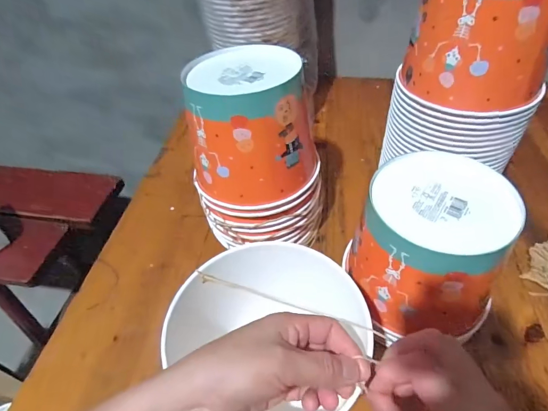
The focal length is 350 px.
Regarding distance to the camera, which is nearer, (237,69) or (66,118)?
(237,69)

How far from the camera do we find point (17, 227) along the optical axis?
0.83m

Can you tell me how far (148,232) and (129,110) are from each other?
2.465 ft

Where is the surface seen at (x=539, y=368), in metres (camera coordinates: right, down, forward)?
(0.278, 0.171, 0.361)

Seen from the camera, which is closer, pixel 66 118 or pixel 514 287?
pixel 514 287

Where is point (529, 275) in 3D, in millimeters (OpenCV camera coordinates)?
(319, 87, 430)

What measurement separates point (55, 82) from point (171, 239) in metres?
0.80

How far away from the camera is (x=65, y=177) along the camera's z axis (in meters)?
1.13

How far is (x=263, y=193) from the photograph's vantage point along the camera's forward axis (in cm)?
40.9

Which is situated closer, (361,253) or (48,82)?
(361,253)

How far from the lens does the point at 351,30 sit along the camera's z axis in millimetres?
744

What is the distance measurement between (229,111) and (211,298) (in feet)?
0.60

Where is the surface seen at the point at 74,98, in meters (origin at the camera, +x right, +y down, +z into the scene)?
(-0.609, -0.328, 1.078)

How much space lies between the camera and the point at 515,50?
0.33m

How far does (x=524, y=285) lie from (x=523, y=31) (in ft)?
0.95

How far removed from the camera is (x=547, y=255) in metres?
0.44

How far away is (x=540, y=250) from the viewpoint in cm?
44.7

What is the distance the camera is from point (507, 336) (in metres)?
0.39

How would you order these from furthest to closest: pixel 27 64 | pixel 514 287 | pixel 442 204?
1. pixel 27 64
2. pixel 514 287
3. pixel 442 204

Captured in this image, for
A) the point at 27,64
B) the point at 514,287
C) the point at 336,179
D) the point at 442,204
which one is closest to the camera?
the point at 442,204

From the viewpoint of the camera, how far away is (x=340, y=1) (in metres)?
0.71

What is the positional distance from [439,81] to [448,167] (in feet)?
0.31

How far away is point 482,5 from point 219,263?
0.34 metres
